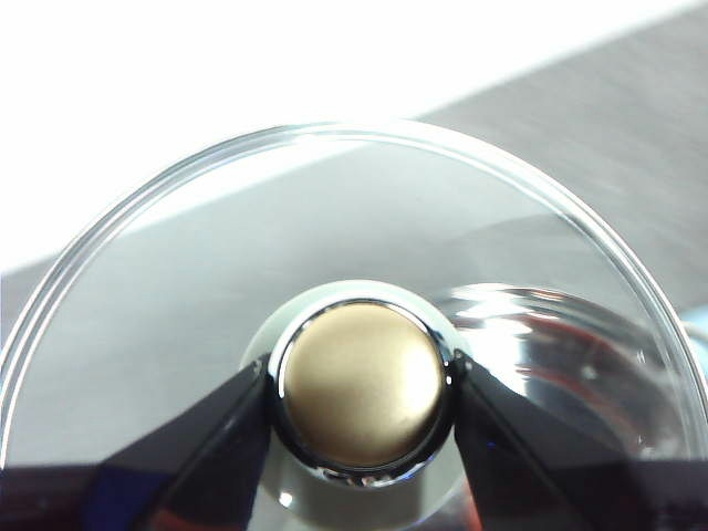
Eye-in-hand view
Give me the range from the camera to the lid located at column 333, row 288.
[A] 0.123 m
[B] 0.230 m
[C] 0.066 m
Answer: A
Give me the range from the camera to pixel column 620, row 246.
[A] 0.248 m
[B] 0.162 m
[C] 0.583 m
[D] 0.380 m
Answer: B
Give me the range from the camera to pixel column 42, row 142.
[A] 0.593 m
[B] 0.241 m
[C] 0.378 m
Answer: A
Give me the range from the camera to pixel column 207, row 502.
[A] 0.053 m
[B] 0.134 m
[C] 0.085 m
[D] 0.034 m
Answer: C
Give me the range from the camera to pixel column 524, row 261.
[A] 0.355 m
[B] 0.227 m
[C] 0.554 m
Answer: C
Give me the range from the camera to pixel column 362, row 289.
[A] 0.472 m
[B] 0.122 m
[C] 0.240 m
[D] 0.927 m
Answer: B
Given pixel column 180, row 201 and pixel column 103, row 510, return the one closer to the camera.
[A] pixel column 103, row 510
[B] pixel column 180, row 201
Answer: A
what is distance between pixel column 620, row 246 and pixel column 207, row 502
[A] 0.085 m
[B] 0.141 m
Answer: B
